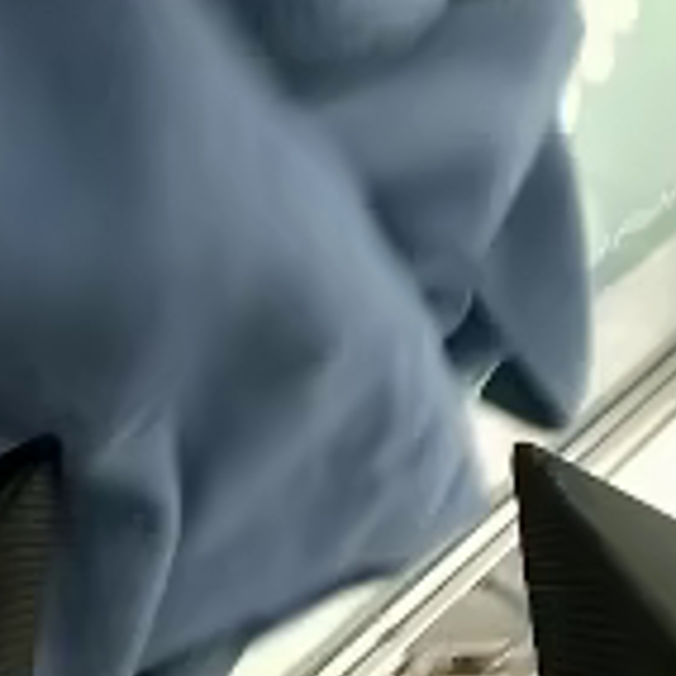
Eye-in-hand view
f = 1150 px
* **the spot at pixel (659, 140) camera range:** 41.4 centimetres
* **the spot at pixel (611, 397) distance from lens:** 47.3 centimetres
* **camera range to the spot at pixel (616, 88):** 38.3 centimetres
